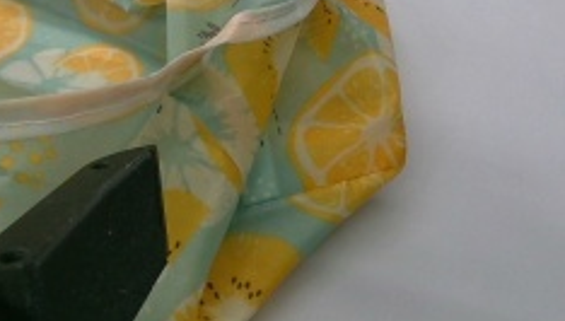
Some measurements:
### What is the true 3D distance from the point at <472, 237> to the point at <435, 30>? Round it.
4 inches

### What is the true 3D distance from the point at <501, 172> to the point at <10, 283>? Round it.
6 inches

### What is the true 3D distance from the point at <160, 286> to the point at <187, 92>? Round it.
2 inches

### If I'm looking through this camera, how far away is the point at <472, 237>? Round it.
6 inches

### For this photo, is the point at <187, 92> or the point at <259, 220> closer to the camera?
The point at <187, 92>

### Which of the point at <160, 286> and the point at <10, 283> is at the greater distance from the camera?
The point at <160, 286>

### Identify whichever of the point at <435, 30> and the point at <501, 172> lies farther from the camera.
The point at <435, 30>

